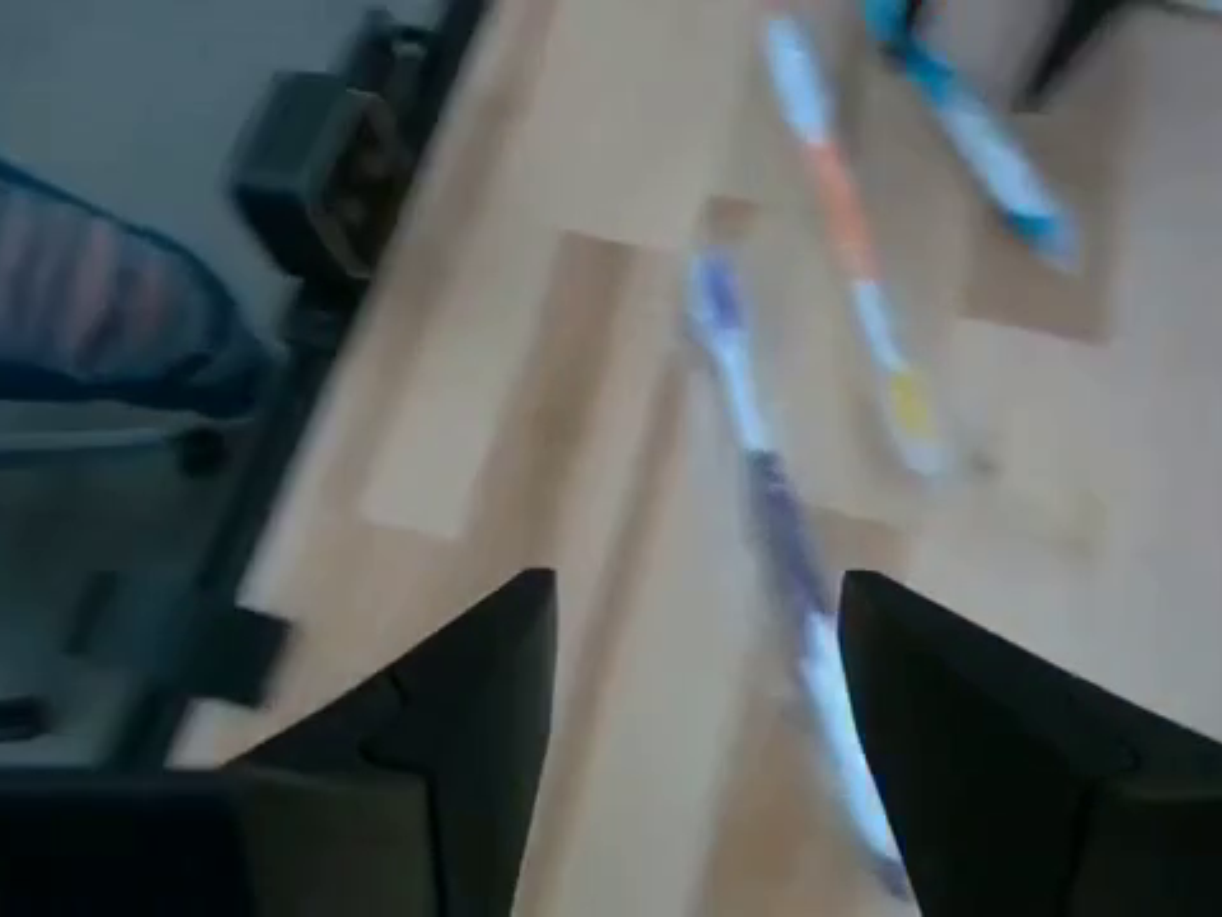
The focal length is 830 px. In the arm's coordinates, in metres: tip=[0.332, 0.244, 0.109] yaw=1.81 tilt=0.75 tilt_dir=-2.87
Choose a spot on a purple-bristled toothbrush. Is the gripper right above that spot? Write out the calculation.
Purple-bristled toothbrush: at (714, 291)
Spot straight below the gripper: (673, 704)
Gap right in the picture ≈ 0.016 m
Gap up in the picture ≈ 0.125 m
Picture right, in the arm's axes = (cos(yaw), sin(yaw)) = (cos(1.81), sin(1.81)) = (-0.237, 0.972)
Picture up, in the arm's axes = (-sin(yaw), cos(yaw)) = (-0.972, -0.237)
Move = gap right · picture right + gap up · picture up = 0.016 · (-0.237, 0.972) + 0.125 · (-0.972, -0.237) = (-0.125, -0.014) m
Goal = tip + move = (0.332, 0.244) + (-0.125, -0.014) = (0.207, 0.230) m
Length of the move = √((-0.125)² + (-0.014)²) = 0.126 m
Lined up (within 0.02 m)? 0.126 ≥ 0.02, so no
